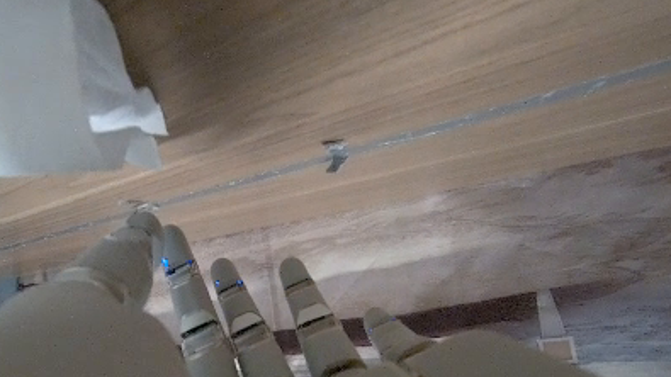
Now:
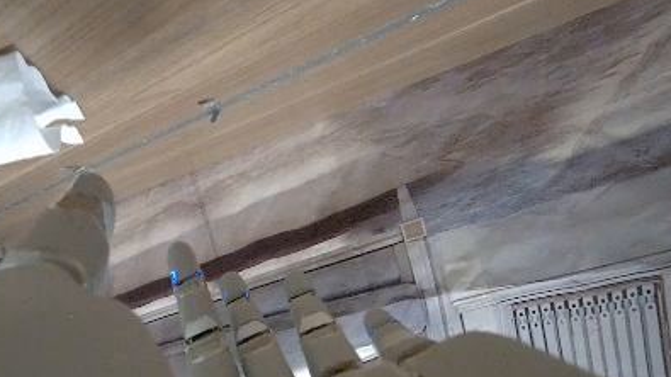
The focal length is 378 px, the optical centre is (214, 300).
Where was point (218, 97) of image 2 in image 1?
[351, 139]
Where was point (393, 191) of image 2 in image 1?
[530, 294]
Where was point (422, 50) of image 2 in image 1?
[640, 118]
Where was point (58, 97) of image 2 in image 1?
[137, 91]
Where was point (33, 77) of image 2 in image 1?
[98, 32]
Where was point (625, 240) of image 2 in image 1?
out of view
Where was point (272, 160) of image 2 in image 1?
[366, 230]
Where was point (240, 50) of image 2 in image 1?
[438, 59]
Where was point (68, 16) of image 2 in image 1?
out of view
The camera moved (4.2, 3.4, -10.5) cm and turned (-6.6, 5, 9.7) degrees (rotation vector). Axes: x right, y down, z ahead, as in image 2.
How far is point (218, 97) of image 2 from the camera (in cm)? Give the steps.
In image 1: (351, 139)
Lens distortion: small, but non-square pixels can throw off triangulation
Estimated depth ≈ 32.8 cm
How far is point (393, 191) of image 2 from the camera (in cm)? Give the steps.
In image 1: (530, 294)
Lens distortion: small, but non-square pixels can throw off triangulation
Estimated depth ≈ 53.4 cm
